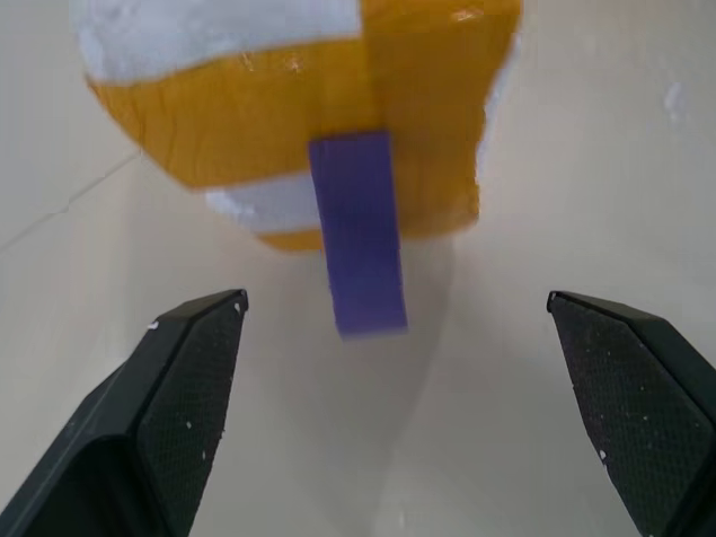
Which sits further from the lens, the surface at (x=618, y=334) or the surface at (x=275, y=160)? The surface at (x=275, y=160) is farther.
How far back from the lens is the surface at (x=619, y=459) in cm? Estimated at 7.7 cm.
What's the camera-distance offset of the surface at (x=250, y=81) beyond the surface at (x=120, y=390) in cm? Just about 3.5 cm.
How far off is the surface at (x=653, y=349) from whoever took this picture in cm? It's about 7.0 cm away.
